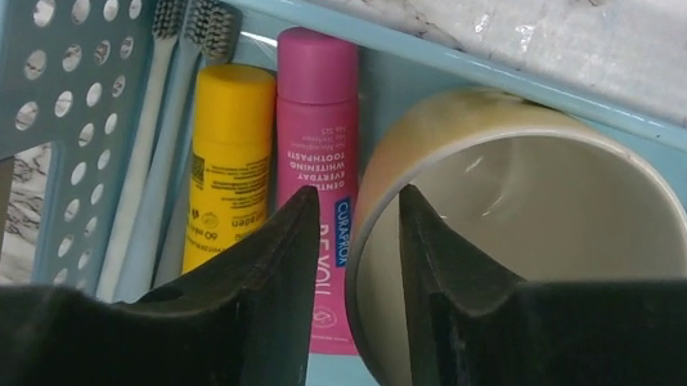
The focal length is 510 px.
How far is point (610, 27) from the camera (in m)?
0.20
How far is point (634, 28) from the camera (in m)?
0.20
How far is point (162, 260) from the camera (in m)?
0.22
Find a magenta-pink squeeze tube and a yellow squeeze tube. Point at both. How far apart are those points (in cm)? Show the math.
Magenta-pink squeeze tube: pixel (315, 62), depth ≈ 16.9 cm
Yellow squeeze tube: pixel (233, 137), depth ≈ 18.0 cm
Offset across the image ≈ 4.0 cm
Depth offset = 18.0 - 16.9 = 1.1 cm
Distance = √(offset across the image² + depth offset²) = √(4.0² + 1.1²) = 4.1 cm
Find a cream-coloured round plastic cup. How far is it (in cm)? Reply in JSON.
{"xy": [544, 192], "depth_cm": 18.7}
